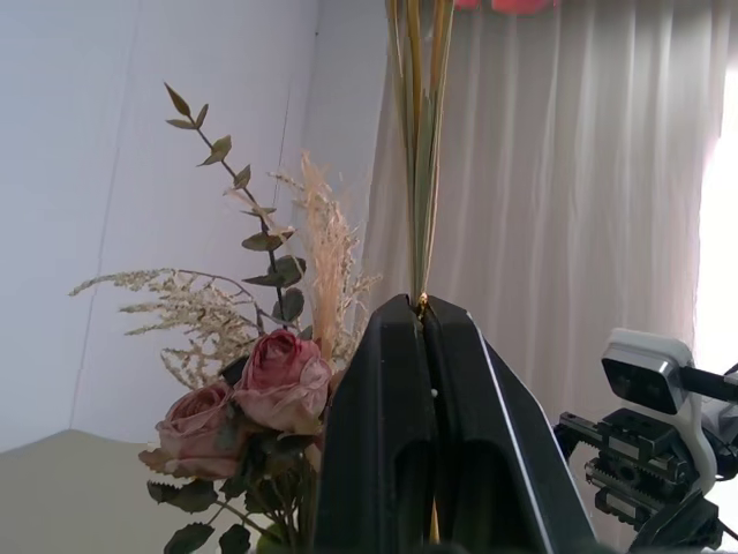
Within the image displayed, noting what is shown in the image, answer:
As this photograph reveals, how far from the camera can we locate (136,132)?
0.864 m

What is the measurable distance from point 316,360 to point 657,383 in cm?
20.2

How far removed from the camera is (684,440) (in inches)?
10.44

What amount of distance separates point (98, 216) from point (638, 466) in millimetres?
869

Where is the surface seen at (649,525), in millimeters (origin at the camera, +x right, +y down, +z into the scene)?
(147, 130, 235)

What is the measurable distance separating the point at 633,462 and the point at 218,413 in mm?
232

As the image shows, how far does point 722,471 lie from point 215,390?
0.316 metres

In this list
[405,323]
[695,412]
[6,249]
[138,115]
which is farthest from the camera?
[138,115]

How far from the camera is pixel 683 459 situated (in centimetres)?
25.6

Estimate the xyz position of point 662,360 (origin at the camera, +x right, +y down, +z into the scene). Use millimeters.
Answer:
(167, 47, 256)

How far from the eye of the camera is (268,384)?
0.169 meters

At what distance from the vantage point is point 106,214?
2.690 ft

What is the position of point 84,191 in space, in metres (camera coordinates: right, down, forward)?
(-0.488, -0.151, 0.772)

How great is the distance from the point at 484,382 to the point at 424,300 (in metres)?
0.027

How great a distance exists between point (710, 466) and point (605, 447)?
5.9 cm

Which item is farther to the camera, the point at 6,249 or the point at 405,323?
the point at 6,249

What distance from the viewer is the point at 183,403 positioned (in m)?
0.195

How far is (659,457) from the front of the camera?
253mm

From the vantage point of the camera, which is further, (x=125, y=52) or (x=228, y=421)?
(x=125, y=52)

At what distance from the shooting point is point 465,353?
0.071 m

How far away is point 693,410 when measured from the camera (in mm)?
263

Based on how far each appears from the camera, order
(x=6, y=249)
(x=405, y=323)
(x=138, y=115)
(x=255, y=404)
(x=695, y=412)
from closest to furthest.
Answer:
(x=405, y=323), (x=255, y=404), (x=695, y=412), (x=6, y=249), (x=138, y=115)
